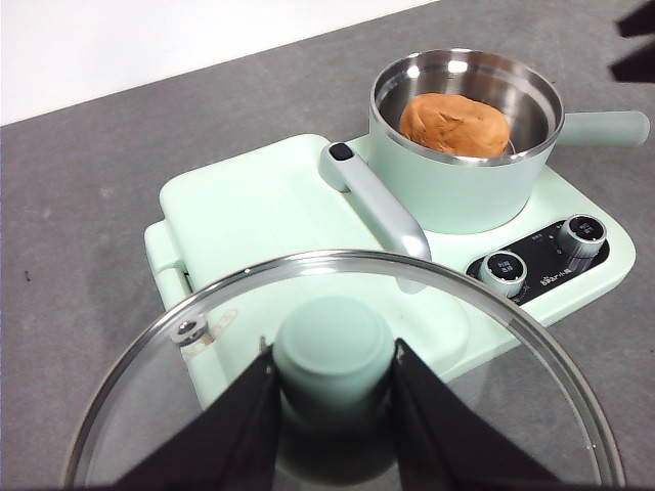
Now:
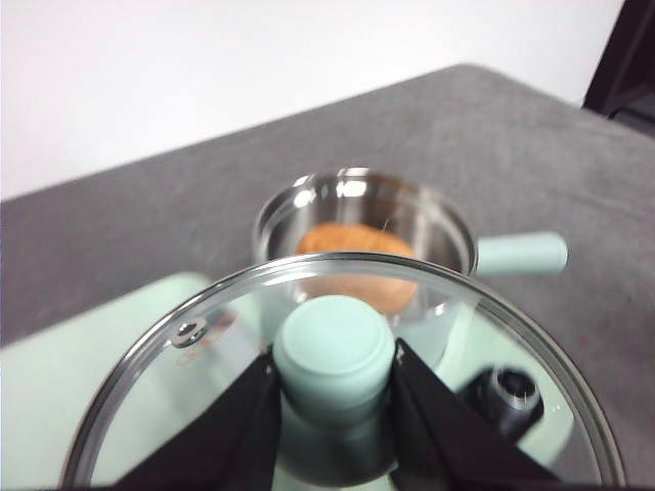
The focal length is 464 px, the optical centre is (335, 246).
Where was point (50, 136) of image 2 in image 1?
[190, 25]
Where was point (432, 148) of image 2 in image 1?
[533, 47]
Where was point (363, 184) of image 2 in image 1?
[464, 64]
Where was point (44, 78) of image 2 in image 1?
out of view
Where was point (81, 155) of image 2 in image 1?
[213, 45]
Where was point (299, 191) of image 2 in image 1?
[407, 64]
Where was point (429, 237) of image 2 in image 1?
[519, 110]
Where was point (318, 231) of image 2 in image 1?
[422, 97]
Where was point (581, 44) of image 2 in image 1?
out of view
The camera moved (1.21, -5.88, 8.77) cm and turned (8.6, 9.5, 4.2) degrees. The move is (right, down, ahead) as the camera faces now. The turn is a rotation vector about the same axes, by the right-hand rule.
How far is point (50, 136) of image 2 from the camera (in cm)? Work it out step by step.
Match in image 1: (190, 25)
Lens distortion: small
Corrected for the turn = (190, 25) rotated by (-8.6, -9.5, -4.2) degrees = (98, 107)
Disparity in x = 98 - 50 = 48 px
Pixels from centre = 98 - 335 = -237 px
Depth = (focal length × move right - pixels from centre × move ahead) / disparity = (464 × 1.21 - (-237) × 8.77) / 48 = (561.44 - (-2078.49)) / 48 = 2639.93 / 48 = 55.0 cm
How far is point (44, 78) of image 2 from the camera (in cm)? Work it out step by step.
Match in image 1: out of view, so can't triangulate
Depth by eye ≈ 51.2 cm
